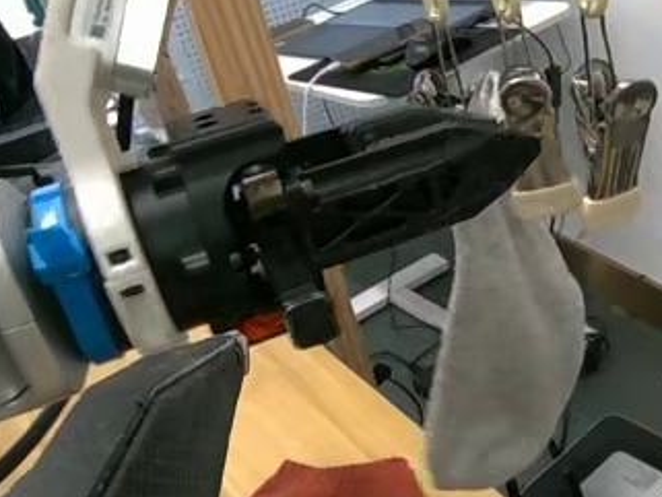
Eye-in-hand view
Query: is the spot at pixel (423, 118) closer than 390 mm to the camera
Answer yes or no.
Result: yes
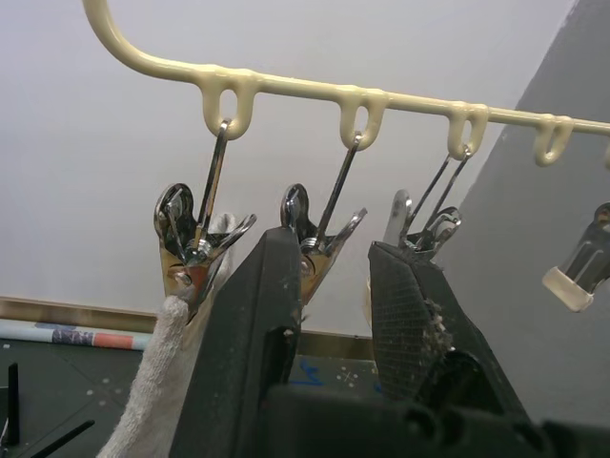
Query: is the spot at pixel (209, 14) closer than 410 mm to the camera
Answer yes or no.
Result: no
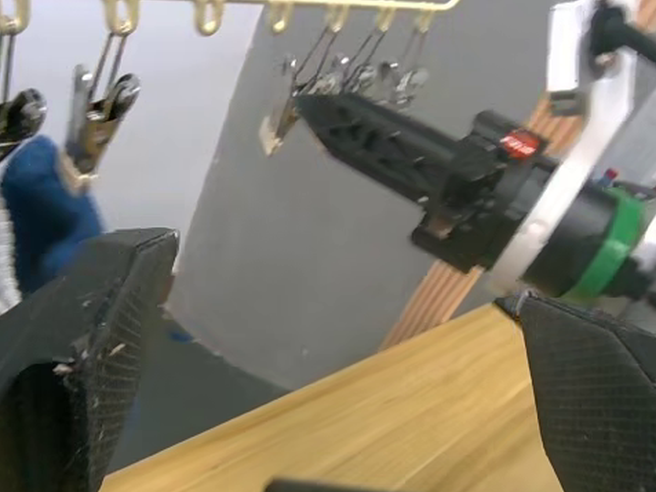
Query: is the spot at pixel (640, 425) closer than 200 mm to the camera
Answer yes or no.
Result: yes
